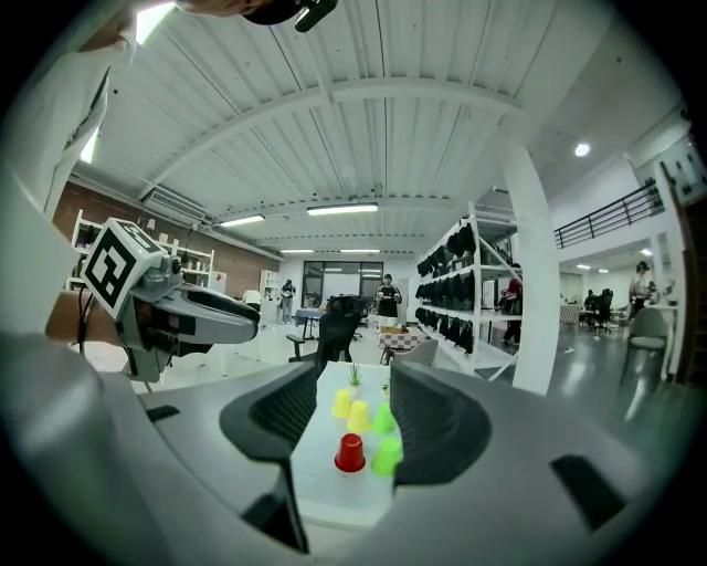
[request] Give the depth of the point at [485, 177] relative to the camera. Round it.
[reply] The camera is 1.6 m from the point at [485, 177].
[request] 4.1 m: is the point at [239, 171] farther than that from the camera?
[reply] No
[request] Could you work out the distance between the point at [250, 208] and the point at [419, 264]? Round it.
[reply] It's about 3.7 m.
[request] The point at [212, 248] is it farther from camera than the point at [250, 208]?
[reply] Yes
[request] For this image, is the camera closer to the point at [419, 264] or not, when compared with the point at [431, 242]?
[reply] Yes
